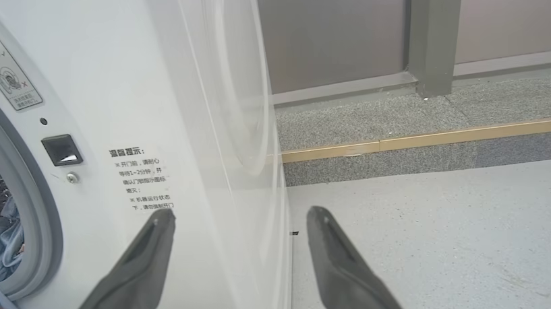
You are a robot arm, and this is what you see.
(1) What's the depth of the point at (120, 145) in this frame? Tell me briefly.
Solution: Depth: 195 mm.
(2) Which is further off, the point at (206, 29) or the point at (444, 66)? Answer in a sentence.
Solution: It would be the point at (444, 66).
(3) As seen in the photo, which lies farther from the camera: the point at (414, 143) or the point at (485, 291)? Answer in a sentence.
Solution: I'd go with the point at (414, 143).
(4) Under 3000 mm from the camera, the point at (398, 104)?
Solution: yes
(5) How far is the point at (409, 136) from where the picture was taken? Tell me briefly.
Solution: About 900 mm.
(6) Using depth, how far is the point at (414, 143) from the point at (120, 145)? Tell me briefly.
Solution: 841 mm
